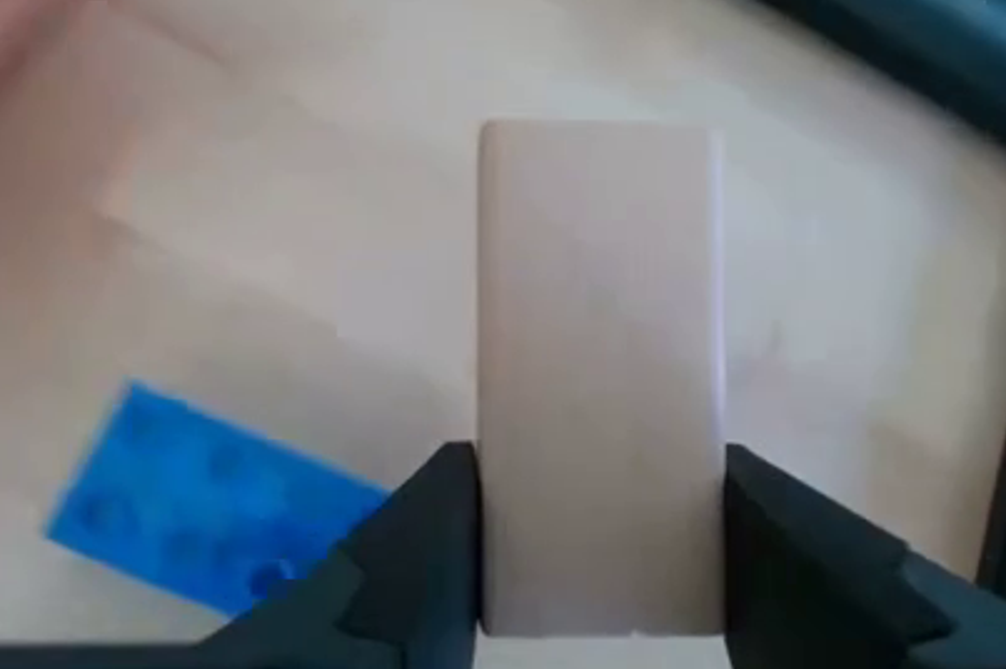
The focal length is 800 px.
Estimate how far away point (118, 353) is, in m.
0.173
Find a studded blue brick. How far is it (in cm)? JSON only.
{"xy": [198, 505], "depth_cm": 14.9}
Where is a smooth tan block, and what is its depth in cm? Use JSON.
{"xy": [597, 190], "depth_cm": 9.5}
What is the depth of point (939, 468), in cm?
22.3
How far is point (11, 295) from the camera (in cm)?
17.0
